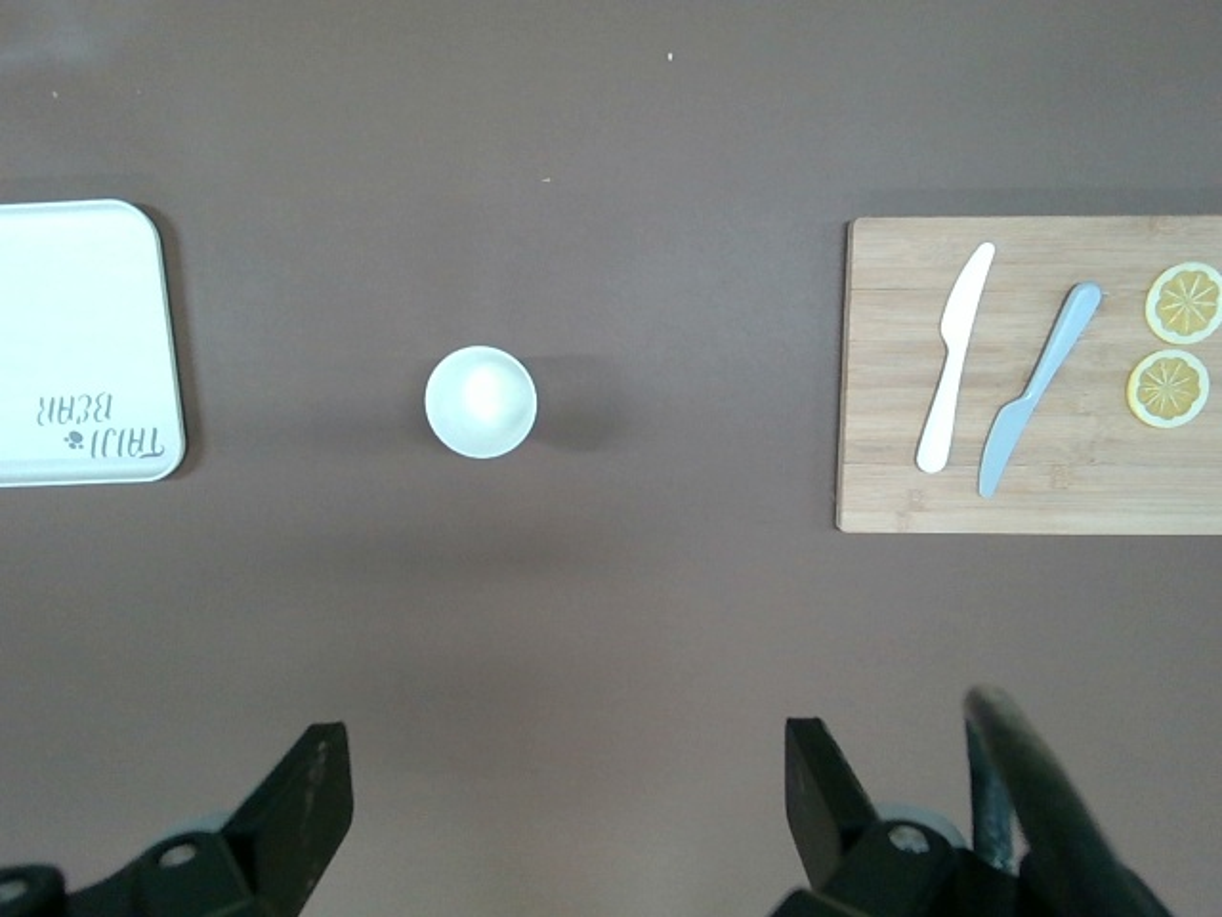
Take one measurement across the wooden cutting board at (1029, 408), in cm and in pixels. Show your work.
Physical size ≈ 23.6 cm
Endpoints: (1029, 218), (1029, 532)
Size in pixels = 532 − 218 = 314 px
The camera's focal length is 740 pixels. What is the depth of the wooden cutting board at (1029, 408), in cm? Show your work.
Distance = focal length × physical size ÷ size in pixels = 740 × 23.6 ÷ 314 = 55.6 cm
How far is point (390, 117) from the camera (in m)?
0.554
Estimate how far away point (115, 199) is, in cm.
57.1
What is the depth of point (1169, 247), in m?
0.537
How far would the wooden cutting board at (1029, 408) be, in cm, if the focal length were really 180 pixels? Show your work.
Distance = focal length × physical size ÷ size in pixels = 180 × 23.6 ÷ 314 = 13.5 cm
